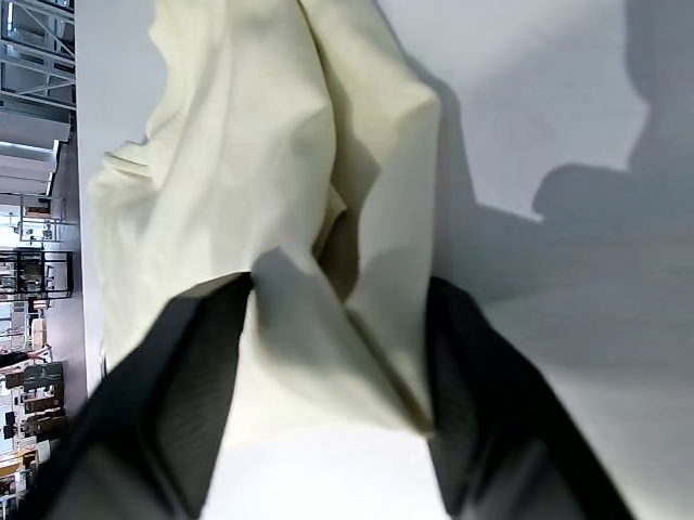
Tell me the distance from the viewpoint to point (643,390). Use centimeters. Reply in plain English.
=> Point (643,390) has a depth from the camera of 6.9 centimeters.
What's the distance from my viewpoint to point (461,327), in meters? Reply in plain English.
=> The distance from the camera to point (461,327) is 0.063 meters.
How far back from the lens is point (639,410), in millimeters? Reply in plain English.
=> Looking through the camera, point (639,410) is about 69 millimeters away.
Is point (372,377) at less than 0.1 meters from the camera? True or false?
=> True
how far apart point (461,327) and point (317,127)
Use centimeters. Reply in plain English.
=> The vector from point (461,327) to point (317,127) has a length of 7.4 centimeters.
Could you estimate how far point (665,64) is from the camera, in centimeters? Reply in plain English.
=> From the viewpoint of this photo, point (665,64) is 6.5 centimeters away.
